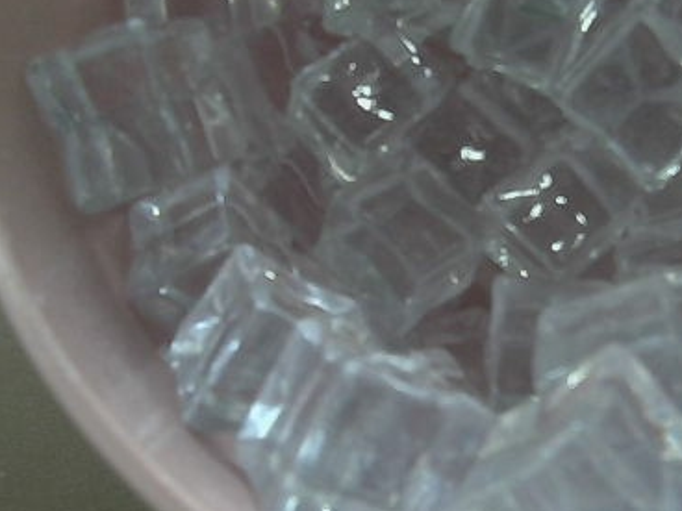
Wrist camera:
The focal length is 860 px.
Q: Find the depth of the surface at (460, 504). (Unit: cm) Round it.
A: 10 centimetres.
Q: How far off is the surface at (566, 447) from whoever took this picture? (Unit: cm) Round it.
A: 9 centimetres.
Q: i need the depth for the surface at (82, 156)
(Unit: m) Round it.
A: 0.13 metres.
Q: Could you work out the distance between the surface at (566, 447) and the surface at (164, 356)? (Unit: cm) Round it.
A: 6 centimetres.
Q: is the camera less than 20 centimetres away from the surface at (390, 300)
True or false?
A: True.
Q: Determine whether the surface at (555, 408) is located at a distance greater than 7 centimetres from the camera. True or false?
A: True.
